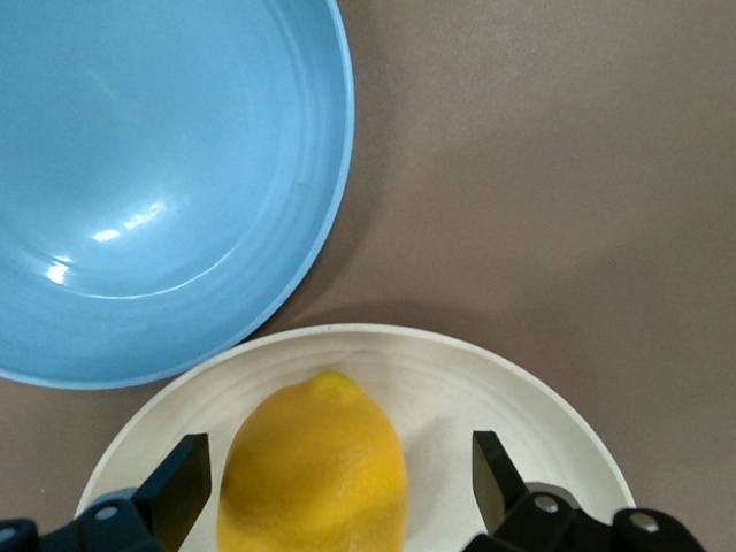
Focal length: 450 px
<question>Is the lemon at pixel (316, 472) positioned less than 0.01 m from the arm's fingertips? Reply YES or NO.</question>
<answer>NO.</answer>
